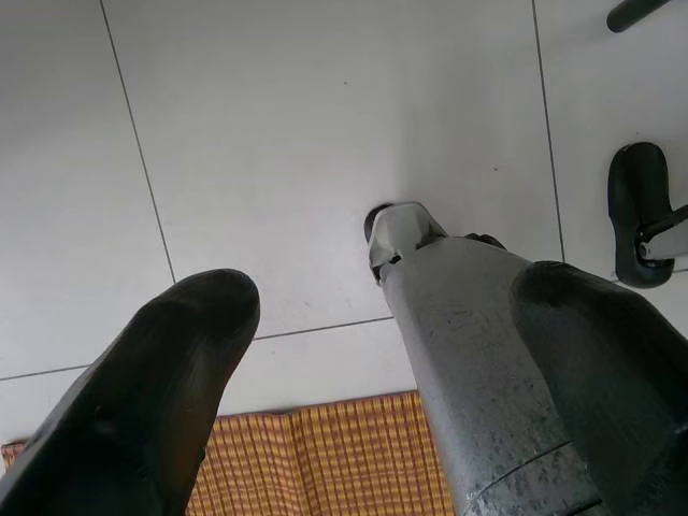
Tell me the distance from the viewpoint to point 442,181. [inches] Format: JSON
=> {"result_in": 23.4}
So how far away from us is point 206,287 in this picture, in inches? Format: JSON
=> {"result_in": 3.4}
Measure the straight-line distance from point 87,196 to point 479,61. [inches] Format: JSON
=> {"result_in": 23.2}
